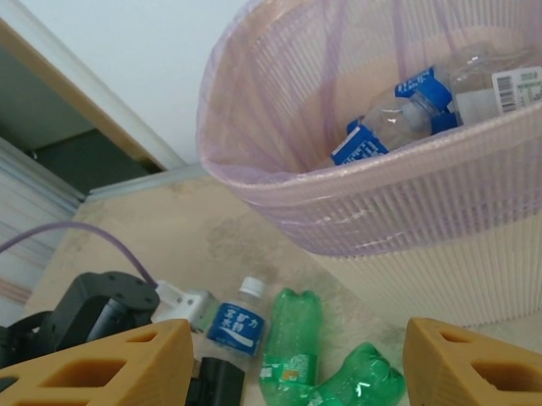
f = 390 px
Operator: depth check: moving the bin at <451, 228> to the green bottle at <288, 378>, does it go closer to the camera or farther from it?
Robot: Farther
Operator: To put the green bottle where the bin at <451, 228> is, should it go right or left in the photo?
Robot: Right
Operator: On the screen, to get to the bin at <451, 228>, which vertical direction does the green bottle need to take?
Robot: Up
